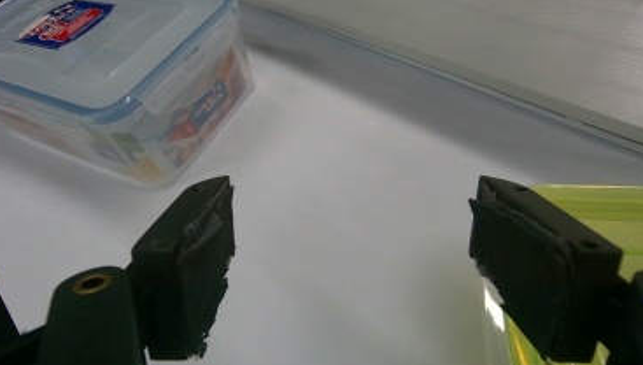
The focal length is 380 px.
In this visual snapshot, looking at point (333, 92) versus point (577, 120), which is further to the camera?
point (333, 92)

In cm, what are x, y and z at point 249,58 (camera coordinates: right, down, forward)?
(-5.9, -10.2, 31.2)

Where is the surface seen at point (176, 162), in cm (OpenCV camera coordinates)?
(-9.0, -1.3, 23.5)

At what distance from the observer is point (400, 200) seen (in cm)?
20.9

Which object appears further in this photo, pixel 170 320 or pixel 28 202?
pixel 28 202

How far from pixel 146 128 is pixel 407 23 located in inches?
7.82

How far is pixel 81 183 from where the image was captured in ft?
0.832

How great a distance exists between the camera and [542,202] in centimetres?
8.5

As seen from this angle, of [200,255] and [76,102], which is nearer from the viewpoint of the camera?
[200,255]

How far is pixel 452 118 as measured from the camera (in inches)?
9.43

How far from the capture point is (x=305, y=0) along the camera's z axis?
324 millimetres

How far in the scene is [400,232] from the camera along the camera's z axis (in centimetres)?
19.8

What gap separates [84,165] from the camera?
263 mm

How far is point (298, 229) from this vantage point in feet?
0.684

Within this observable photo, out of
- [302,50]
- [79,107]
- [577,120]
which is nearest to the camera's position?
[79,107]

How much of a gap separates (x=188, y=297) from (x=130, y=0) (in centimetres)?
24.3

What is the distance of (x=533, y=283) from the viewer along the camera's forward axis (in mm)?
77

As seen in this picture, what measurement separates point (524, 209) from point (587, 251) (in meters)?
0.018

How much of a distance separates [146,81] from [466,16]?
225mm

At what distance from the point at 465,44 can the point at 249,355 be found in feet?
0.764

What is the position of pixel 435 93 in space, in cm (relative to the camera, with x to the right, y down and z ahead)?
(7.6, -5.9, 25.4)

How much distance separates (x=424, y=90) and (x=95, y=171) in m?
0.232

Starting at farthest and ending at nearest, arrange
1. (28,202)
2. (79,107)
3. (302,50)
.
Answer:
(302,50) → (28,202) → (79,107)
